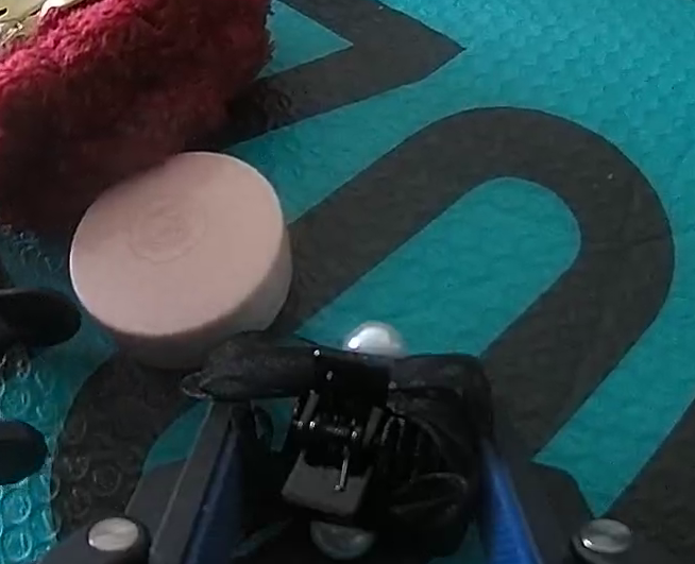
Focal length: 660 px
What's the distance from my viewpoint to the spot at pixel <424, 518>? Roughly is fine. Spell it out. ten centimetres
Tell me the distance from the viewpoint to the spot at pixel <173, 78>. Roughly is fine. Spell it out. fourteen centimetres
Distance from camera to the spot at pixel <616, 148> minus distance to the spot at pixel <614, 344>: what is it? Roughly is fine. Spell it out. three centimetres
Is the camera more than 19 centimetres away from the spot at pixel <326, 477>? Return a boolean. false
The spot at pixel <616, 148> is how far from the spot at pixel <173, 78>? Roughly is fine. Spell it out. eleven centimetres
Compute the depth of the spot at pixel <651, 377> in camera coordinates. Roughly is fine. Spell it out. thirteen centimetres
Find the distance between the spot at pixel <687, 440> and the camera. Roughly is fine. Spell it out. twelve centimetres
